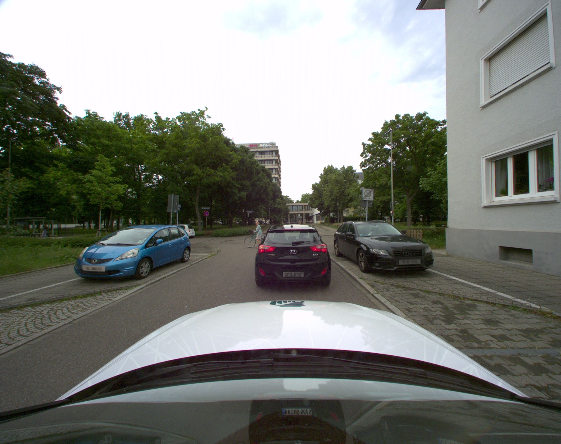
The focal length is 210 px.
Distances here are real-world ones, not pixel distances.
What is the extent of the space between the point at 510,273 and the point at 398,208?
32692mm

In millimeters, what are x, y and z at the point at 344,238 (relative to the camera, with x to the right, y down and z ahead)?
(2210, 644, 7666)

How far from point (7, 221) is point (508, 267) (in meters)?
16.5

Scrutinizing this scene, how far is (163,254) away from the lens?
7.00m

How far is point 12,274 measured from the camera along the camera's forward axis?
6.14 meters

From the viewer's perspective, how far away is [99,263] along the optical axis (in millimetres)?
5436

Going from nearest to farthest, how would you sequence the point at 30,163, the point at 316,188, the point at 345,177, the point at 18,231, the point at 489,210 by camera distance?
the point at 489,210 → the point at 18,231 → the point at 30,163 → the point at 345,177 → the point at 316,188

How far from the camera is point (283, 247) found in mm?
4499

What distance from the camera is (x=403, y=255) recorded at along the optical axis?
519 centimetres

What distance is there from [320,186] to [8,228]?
46.9 meters

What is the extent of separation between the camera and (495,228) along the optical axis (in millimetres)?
6334

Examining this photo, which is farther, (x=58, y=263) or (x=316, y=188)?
(x=316, y=188)

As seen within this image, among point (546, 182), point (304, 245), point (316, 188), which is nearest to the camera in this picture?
point (304, 245)

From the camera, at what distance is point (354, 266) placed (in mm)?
6690

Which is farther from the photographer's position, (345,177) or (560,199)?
(345,177)

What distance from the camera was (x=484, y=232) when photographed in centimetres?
659

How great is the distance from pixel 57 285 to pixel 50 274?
1842mm

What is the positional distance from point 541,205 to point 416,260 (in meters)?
3.35

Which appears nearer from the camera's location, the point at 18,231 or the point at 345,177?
the point at 18,231

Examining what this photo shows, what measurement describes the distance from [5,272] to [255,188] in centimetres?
2387

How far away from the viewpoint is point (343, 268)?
6568mm

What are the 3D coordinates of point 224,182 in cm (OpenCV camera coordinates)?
(-740, -472, 2601)

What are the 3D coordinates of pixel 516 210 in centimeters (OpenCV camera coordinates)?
(635, -27, 574)
